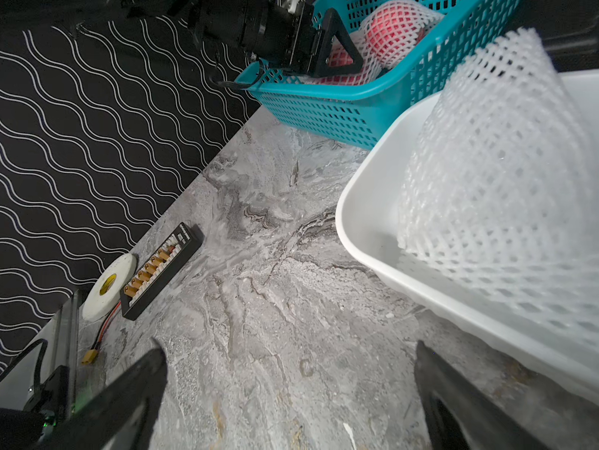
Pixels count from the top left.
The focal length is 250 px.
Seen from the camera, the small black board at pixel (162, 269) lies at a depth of 36.5 cm.
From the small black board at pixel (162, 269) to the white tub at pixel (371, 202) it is 31.6 cm.
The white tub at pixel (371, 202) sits 20.5 cm from the camera.
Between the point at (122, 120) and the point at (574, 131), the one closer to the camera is the point at (574, 131).
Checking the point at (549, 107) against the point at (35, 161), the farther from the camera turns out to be the point at (35, 161).
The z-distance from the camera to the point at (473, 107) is 14.3 cm.
